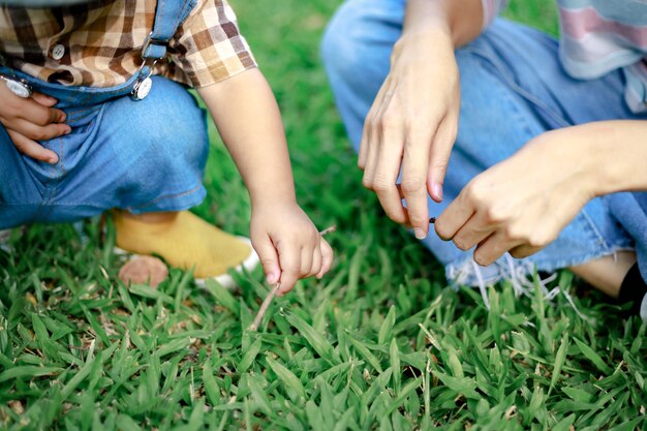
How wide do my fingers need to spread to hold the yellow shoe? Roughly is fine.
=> Around 0.05 m across.
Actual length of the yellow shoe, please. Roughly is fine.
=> 0.14 m, roughly.
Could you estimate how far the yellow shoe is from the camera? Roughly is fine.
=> 1.01 m or so.
